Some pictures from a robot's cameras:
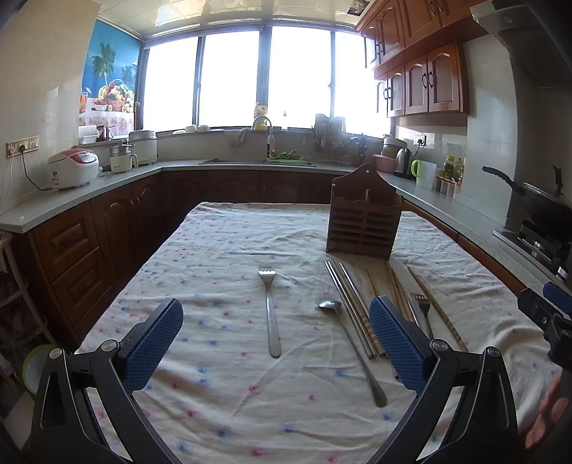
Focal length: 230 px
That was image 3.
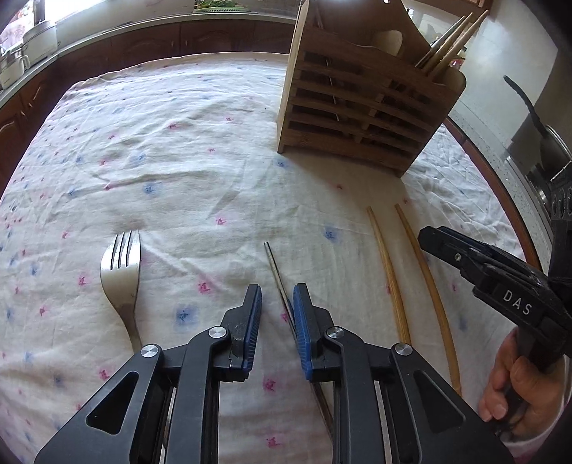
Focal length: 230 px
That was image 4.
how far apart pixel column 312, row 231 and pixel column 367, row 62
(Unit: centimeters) approximately 13.3 centimetres
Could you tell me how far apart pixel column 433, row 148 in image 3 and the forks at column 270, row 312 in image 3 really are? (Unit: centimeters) approximately 172.9 centimetres
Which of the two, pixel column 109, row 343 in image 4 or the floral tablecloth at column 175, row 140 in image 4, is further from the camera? the floral tablecloth at column 175, row 140 in image 4
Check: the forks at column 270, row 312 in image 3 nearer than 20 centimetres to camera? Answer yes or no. no
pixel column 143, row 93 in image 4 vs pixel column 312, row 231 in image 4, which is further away pixel column 143, row 93 in image 4
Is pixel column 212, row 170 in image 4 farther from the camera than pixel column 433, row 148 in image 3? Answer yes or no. no
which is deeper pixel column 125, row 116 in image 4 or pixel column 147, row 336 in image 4 pixel column 125, row 116 in image 4
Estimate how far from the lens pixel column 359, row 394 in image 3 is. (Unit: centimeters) approximately 17.5 centimetres
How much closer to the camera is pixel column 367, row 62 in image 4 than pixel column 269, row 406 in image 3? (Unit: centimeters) 4.2 centimetres
